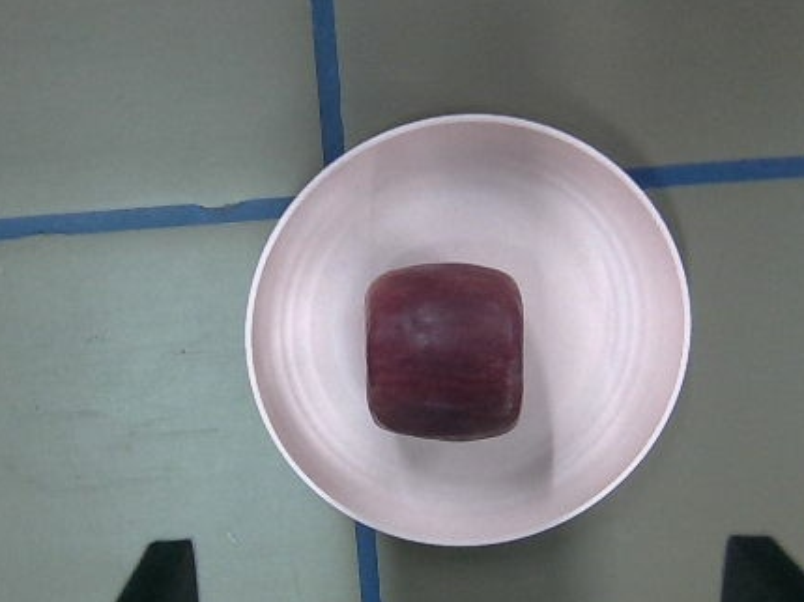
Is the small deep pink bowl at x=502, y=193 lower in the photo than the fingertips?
No.
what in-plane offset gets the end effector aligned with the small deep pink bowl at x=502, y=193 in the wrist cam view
Right by 31 millimeters, then up by 59 millimeters.
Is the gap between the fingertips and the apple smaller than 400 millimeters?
Yes.
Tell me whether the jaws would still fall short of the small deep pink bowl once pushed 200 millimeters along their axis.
Yes.
